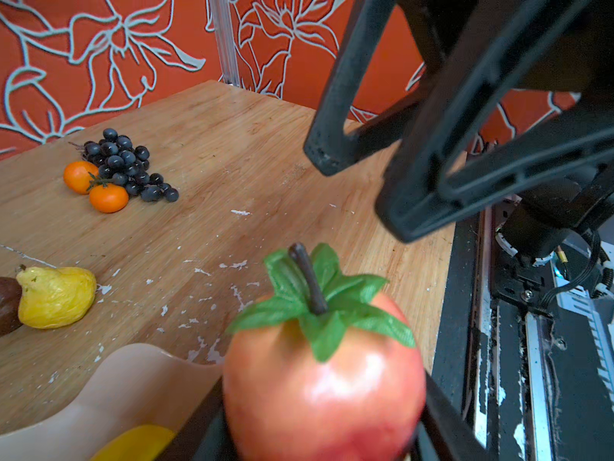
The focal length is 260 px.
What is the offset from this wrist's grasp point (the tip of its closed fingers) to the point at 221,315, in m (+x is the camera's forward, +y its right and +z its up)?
(0.189, -0.096, -0.037)

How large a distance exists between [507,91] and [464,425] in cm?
7.3

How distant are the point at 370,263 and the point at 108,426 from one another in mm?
274

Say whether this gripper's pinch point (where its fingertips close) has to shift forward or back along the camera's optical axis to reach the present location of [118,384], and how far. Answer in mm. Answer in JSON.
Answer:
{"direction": "forward", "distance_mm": 97}

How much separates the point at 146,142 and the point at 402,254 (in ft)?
1.663

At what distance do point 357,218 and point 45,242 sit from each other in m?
0.408

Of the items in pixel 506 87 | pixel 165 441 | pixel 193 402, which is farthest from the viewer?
pixel 193 402

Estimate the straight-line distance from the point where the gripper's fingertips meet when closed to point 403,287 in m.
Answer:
0.241

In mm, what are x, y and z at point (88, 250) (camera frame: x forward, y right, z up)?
(340, -271, -23)

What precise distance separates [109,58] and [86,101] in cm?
9.3

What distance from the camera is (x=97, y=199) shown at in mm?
367

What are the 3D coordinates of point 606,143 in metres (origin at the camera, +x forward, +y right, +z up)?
(0.057, 0.073, 0.020)

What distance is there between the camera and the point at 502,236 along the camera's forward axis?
336mm

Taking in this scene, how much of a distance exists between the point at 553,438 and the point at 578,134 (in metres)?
0.285

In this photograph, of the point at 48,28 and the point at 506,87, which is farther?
the point at 48,28

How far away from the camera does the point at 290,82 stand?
72.2 cm

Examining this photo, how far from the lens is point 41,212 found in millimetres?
382

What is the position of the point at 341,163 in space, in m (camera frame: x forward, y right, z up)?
(0.098, 0.014, 0.024)

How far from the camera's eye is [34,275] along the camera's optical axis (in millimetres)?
247

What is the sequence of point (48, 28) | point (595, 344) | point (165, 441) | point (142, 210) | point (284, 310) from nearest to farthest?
1. point (284, 310)
2. point (165, 441)
3. point (595, 344)
4. point (142, 210)
5. point (48, 28)

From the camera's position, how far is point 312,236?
361mm

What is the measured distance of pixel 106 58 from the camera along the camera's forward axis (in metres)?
0.531

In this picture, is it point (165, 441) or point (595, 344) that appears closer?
point (165, 441)

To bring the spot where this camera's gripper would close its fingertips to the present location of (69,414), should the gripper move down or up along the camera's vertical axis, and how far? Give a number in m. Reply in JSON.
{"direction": "down", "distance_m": 0.066}

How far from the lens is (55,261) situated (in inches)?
12.96

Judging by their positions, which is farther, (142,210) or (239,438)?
(142,210)

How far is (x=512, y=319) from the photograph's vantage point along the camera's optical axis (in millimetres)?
283
